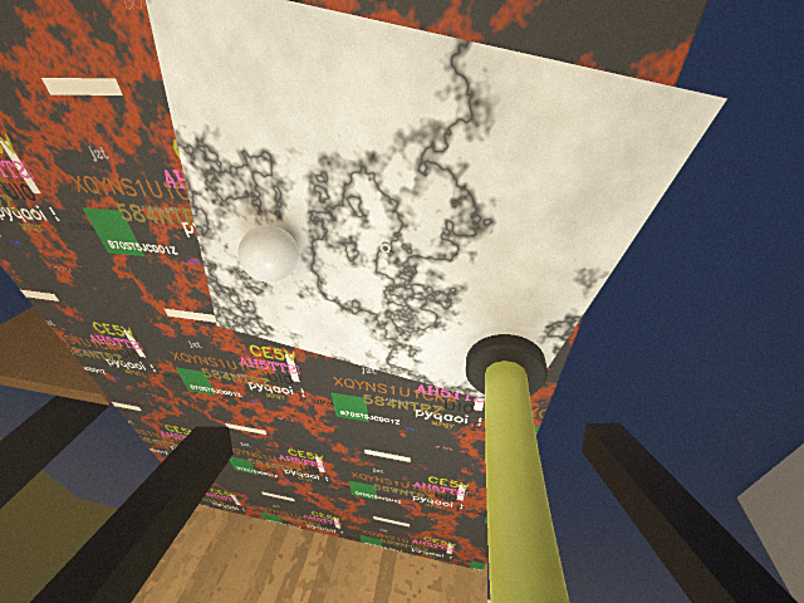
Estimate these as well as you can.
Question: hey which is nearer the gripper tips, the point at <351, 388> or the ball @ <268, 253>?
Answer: The ball @ <268, 253>.

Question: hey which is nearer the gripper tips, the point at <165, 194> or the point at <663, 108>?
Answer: The point at <663, 108>.

